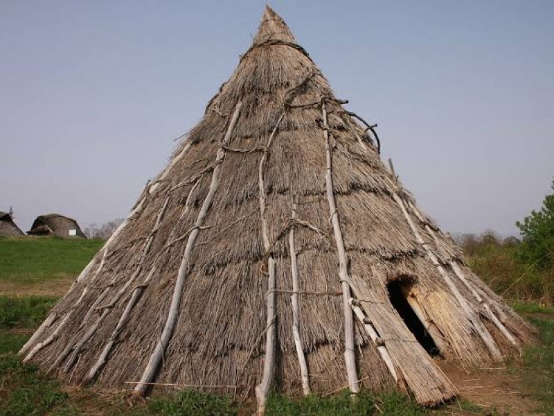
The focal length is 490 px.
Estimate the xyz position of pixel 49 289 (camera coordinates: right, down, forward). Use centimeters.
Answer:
(-796, 285, 1708)

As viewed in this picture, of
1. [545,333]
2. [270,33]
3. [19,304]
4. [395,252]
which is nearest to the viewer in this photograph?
[395,252]

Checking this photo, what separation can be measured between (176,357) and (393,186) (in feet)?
13.5

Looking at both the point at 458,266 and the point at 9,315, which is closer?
the point at 458,266

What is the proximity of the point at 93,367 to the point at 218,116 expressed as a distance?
4.31m

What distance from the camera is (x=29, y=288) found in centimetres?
1720

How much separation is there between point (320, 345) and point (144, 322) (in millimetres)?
2119

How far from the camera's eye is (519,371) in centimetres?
591

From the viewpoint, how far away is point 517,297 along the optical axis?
43.8 feet

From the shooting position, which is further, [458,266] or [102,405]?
[458,266]

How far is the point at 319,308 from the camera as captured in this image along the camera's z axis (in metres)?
5.52

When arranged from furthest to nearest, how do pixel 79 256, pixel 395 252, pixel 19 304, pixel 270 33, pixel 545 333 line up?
pixel 79 256, pixel 19 304, pixel 270 33, pixel 545 333, pixel 395 252

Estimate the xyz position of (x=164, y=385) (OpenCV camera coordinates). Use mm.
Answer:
(-1204, 1900, 5223)

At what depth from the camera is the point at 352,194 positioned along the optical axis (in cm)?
666

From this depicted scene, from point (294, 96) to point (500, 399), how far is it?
500 cm

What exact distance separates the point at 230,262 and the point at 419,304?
8.32 ft

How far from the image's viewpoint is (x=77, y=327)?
6.41 m

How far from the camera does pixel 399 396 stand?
4.83 meters

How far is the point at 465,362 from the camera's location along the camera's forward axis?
5.95 m

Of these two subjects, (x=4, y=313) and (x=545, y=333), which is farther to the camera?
(x=4, y=313)

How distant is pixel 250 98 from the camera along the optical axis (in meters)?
7.80

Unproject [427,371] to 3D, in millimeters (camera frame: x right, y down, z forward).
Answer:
(1564, 1694, 5070)

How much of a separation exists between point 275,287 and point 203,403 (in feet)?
4.85
